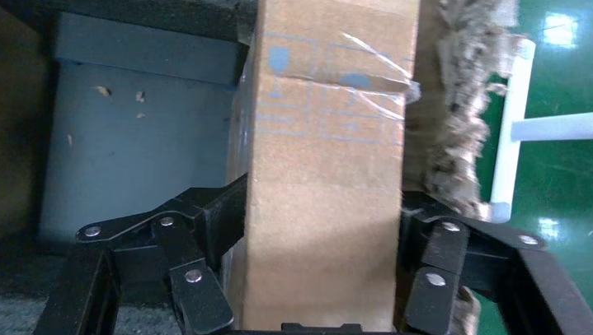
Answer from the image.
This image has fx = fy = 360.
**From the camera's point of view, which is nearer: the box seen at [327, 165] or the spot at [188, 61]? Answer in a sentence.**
The box seen at [327, 165] is the nearer one.

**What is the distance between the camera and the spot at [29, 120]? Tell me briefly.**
Maybe 298 millimetres.

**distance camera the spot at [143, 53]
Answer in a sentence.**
I'd say 293 millimetres.

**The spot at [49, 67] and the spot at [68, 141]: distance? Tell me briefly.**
Approximately 67 millimetres.

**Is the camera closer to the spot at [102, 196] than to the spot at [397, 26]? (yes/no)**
no

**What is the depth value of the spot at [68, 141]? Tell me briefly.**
Roughly 306 millimetres.

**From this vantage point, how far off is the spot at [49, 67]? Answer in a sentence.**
That's 302 millimetres.

